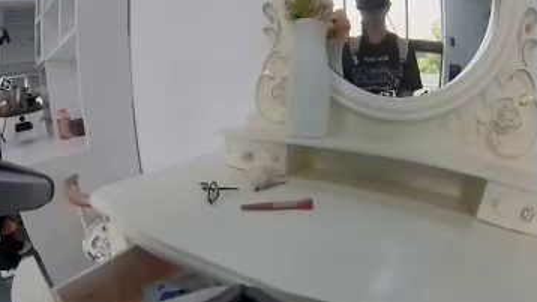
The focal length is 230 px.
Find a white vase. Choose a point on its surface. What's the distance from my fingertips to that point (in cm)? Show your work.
Where the fingertips would meet: pixel (236, 286), depth ≈ 10.7 cm
White vase: pixel (309, 77), depth ≈ 41.8 cm
Ahead = object depth - fingertip depth = 41.8 - 10.7 = 31.1 cm
Right of the fingertips ≈ 12.3 cm
Down from the fingertips ≈ -25.5 cm
Straight-line distance = √(ahead² + right² + down²) = √(31.1² + 12.3² + (-25.5)²) = 42.1 cm
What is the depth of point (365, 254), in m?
0.25
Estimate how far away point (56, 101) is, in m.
1.16
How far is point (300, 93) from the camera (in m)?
0.44
